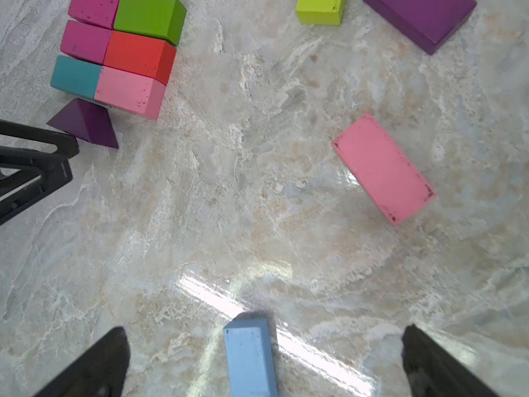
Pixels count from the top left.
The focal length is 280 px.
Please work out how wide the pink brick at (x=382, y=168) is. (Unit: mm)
Maybe 29 millimeters.
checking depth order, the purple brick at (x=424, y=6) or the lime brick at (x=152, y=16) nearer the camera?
The purple brick is nearer.
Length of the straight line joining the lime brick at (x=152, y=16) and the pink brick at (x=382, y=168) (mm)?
~212 millimeters
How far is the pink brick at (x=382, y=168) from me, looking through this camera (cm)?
16.6 centimeters, roughly.
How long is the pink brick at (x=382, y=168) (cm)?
It comes to about 6.0 centimeters.
